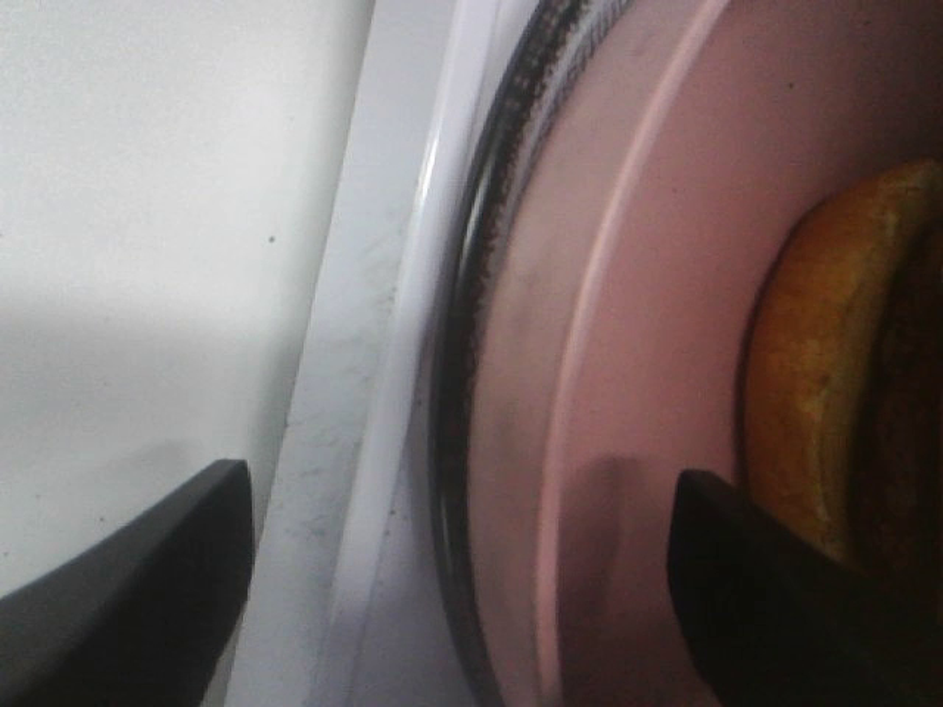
**Question:** By how much should the gripper move forward to bring its tips level with the pink plate at column 715, row 117 in centimetres? Just the number.
**Answer:** 4.4

**Question:** What is the vertical displacement of the pink plate at column 715, row 117 from the gripper axis in the end effector's frame in centimetres?
**Answer:** 5.9 up

**Question:** Tell me whether the pink plate at column 715, row 117 is left or right of the end effector.
**Answer:** right

